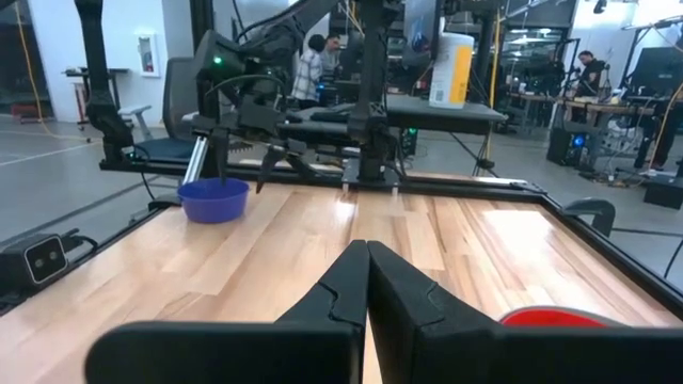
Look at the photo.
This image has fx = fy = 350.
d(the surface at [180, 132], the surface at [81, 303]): 204.7 centimetres
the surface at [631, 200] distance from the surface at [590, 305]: 396.7 centimetres
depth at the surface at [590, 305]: 40.9 centimetres
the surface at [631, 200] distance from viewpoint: 340.0 centimetres
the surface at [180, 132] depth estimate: 221.1 centimetres
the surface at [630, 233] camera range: 269.8 centimetres
